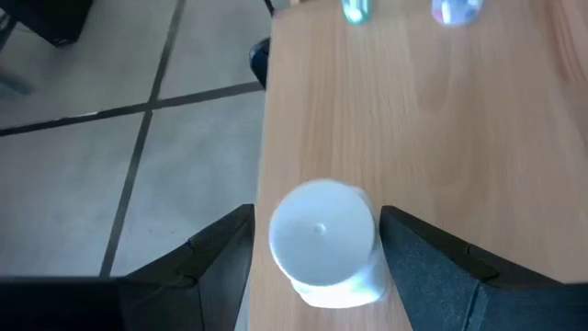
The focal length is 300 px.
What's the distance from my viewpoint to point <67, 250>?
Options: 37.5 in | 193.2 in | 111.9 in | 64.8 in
64.8 in
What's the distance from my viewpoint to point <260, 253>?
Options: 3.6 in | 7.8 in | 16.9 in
7.8 in
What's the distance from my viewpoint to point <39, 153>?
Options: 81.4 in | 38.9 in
81.4 in
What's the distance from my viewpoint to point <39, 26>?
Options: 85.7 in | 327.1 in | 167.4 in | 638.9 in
85.7 in
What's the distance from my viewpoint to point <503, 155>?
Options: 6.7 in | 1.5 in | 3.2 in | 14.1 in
6.7 in
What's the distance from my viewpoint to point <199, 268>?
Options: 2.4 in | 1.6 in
2.4 in
